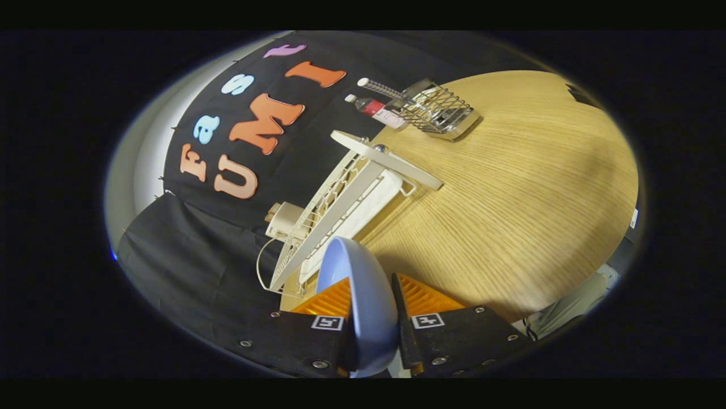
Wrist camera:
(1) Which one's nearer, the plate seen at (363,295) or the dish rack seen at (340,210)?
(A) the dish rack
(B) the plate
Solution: B
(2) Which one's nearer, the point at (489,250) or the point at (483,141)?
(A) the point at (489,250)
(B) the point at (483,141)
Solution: A
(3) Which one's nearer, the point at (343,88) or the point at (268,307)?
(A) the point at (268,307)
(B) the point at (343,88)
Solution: B
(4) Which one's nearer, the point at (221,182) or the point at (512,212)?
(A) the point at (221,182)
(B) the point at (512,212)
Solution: B
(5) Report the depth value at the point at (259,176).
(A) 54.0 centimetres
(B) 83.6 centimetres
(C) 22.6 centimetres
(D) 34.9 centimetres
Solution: B
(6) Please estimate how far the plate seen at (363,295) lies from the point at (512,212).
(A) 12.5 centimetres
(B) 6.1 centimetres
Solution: A
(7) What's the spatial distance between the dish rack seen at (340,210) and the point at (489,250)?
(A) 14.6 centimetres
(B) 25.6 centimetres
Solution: A
